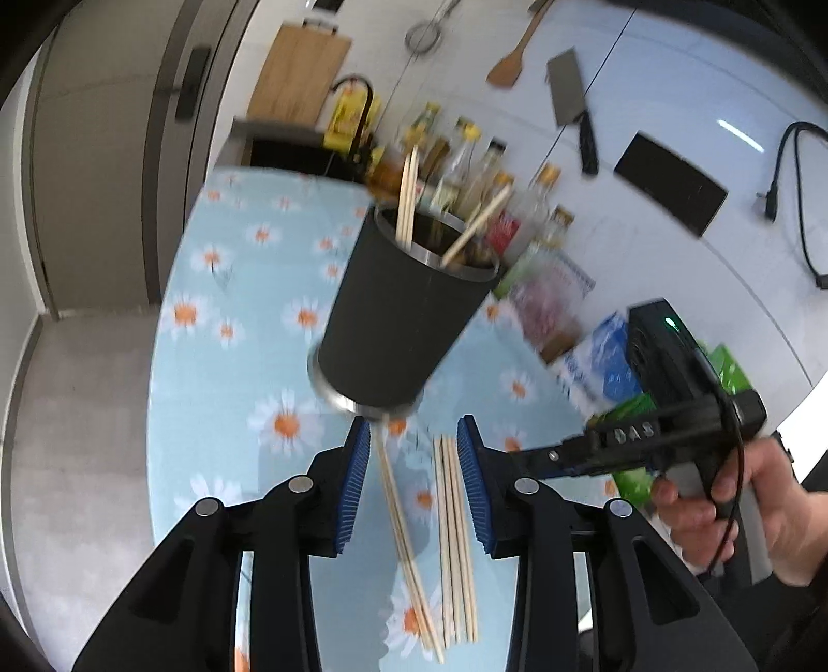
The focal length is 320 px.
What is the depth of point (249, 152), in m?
0.645
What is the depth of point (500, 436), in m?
0.329
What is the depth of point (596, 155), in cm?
38.7
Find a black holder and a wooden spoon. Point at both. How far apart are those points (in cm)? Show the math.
Black holder: pixel (401, 309), depth ≈ 20.3 cm
Wooden spoon: pixel (501, 80), depth ≈ 50.9 cm
Difference in the image plane ≈ 60.1 cm
Depth difference = 50.9 − 20.3 = 30.6 cm
Total distance = √(difference in the image plane² + depth difference²) = √(60.1² + 30.6²) = 67.4 cm
